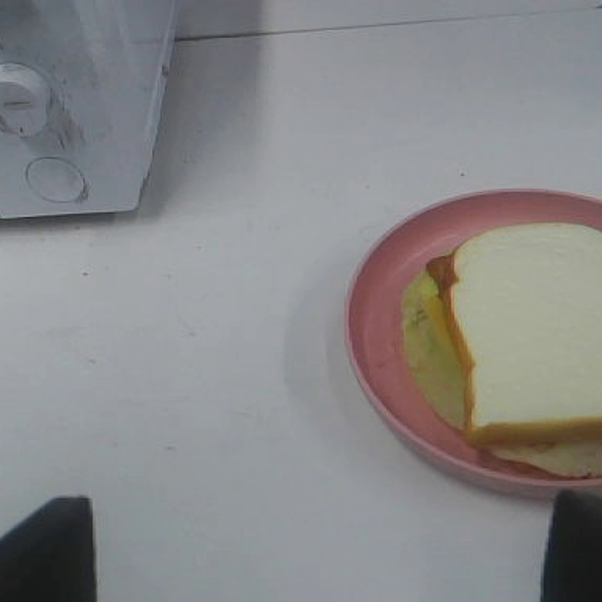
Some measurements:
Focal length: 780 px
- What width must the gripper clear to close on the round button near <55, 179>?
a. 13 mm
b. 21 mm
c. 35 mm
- c. 35 mm
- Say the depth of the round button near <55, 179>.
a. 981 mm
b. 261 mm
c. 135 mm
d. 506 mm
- d. 506 mm
